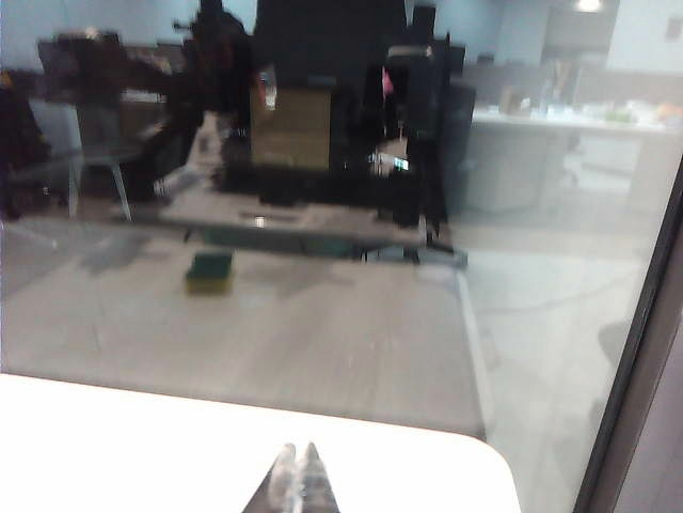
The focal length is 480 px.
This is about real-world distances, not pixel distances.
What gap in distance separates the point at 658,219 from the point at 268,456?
44.2cm

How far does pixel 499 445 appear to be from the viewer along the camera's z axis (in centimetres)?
57.5

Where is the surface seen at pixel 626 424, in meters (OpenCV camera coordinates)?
(0.283, 0.172, 0.493)

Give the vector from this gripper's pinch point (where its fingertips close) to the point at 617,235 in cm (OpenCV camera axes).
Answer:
(27.6, -5.6, 38.7)

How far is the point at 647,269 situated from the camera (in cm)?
47.9

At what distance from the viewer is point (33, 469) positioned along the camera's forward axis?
44.6cm

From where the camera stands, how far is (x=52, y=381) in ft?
1.899

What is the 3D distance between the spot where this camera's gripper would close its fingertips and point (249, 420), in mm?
465

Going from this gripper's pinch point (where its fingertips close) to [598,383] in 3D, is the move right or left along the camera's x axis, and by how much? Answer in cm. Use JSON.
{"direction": "right", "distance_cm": 28.3}

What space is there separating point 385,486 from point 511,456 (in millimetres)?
206

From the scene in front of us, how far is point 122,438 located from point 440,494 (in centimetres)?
31.8

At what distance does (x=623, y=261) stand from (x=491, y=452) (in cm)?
23.5

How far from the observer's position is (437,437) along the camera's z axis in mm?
518

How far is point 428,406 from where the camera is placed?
0.574 m

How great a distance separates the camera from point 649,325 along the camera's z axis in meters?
0.473

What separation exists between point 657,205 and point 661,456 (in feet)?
0.810

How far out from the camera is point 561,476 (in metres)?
0.579

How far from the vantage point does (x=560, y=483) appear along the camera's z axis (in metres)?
0.582

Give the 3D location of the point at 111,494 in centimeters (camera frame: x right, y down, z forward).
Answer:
(-20.8, 21.0, 42.8)

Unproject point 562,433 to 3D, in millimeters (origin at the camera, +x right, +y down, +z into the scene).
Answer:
(247, 205, 560)

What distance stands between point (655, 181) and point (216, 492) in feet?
1.620
